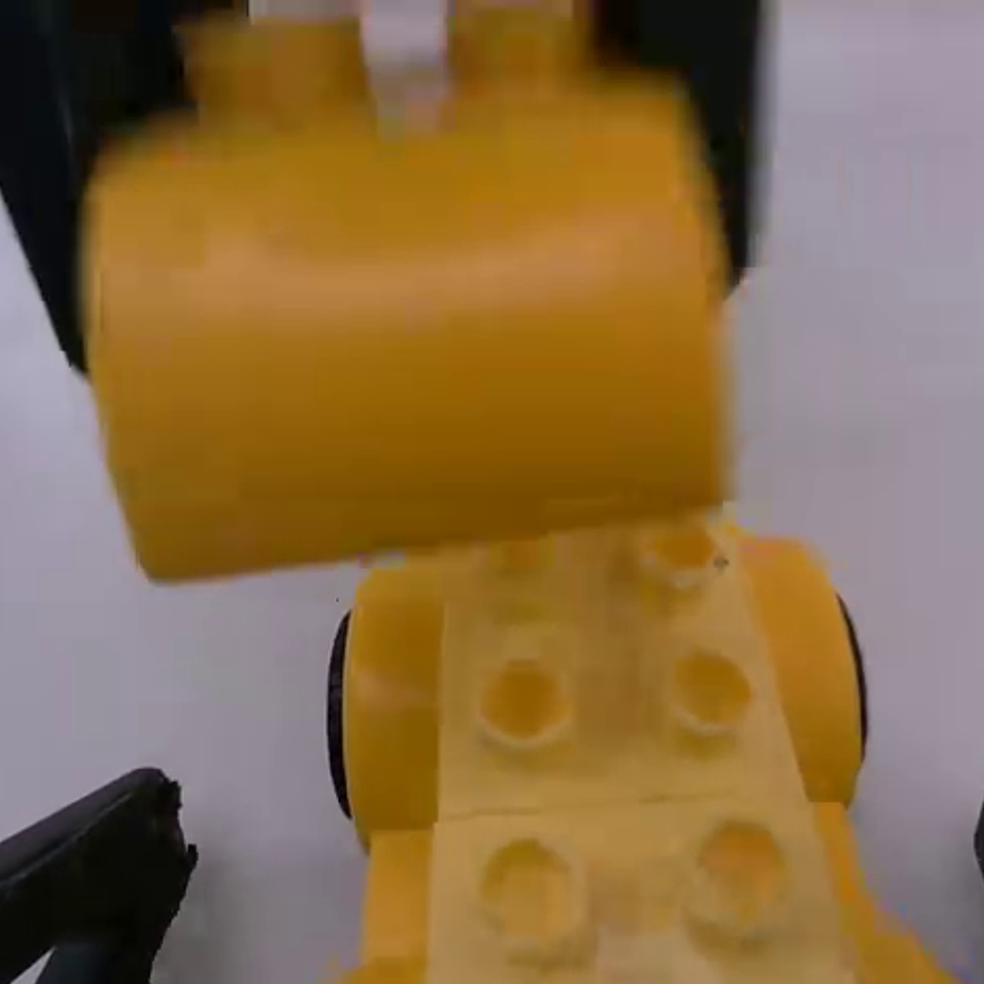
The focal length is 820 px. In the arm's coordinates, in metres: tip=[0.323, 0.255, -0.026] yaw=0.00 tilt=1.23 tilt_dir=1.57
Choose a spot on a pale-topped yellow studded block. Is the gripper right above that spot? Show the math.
Pale-topped yellow studded block: pixel (667, 899)
Spot straight below the gripper: (580, 811)
Gap right in the picture ~ 0.006 m
Gap up in the picture ~ -0.020 m
Picture right, in the arm's axes = (cos(yaw), sin(yaw)) = (cos(0.00), sin(0.00)) = (1.000, 0.000)
Picture up, in the arm's axes = (-sin(yaw), cos(yaw)) = (0.000, 1.000)
Move = gap right * picture right + gap up * picture up = 0.006 * (1.000, 0.000) + (-0.020) * (0.000, 1.000) = (0.006, -0.020) m
Goal = tip + move = (0.323, 0.255) + (0.006, -0.020) = (0.329, 0.235) m
Length of the move = sqrt(0.006**2 + (-0.020)**2) = 0.021 m
Lined up (within 0.02 m)? 0.021 >= 0.02, so no
